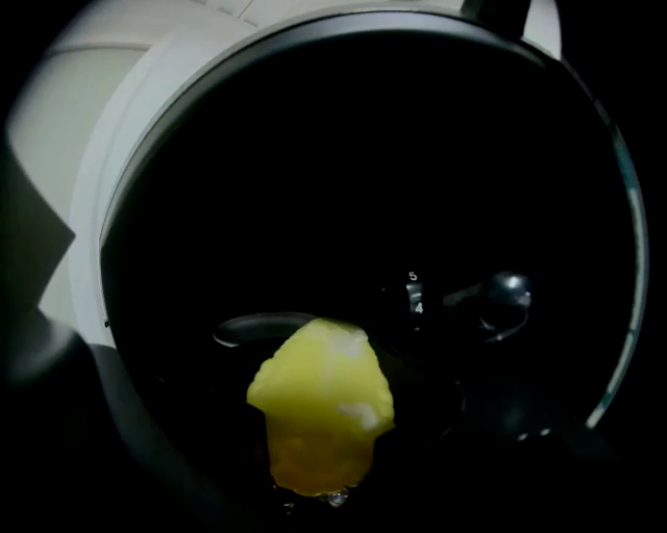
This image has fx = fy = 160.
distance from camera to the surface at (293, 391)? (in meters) 0.088 m.
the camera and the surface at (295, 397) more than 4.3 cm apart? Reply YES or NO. YES.
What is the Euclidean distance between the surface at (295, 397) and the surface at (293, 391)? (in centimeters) 0.4 cm.
